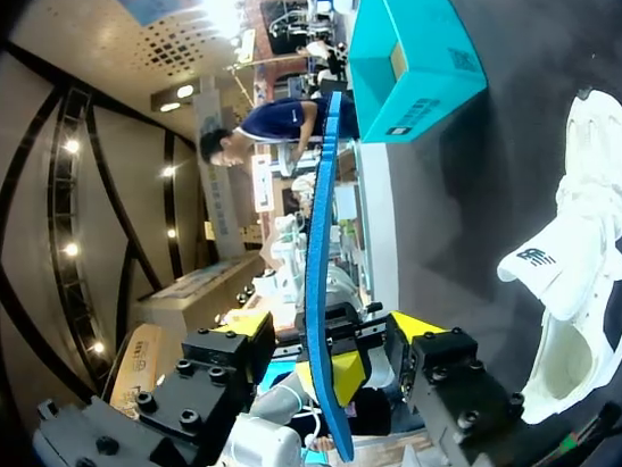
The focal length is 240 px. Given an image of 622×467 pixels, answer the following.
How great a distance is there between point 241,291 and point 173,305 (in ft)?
7.337

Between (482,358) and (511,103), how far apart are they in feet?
1.431

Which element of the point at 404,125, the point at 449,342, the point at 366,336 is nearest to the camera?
the point at 449,342

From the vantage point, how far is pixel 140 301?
487.4 centimetres

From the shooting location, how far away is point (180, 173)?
6657 mm

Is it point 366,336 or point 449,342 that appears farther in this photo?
point 366,336

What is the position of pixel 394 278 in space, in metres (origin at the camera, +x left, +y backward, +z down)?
(-0.470, -1.292, 0.263)

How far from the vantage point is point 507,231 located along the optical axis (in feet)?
0.870

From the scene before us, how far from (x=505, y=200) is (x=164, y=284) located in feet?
24.864

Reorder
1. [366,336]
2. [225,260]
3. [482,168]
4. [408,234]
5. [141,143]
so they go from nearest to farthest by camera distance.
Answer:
[366,336] → [482,168] → [408,234] → [141,143] → [225,260]

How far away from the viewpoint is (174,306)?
472.5 centimetres

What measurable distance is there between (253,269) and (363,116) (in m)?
6.992

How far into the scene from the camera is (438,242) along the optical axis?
510 millimetres

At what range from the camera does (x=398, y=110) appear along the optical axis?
1.223ft

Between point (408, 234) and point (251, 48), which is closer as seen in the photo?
point (408, 234)

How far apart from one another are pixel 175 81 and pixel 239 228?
4.954m

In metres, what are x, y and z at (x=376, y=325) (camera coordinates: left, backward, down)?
(-0.060, -0.205, 0.086)

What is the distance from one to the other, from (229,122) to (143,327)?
19.901 ft

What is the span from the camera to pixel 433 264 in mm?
541

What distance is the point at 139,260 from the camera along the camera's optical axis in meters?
5.171

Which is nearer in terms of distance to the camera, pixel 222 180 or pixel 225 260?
pixel 222 180

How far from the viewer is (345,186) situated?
1399 millimetres

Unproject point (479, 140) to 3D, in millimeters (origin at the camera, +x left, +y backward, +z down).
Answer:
(-273, -299, -153)
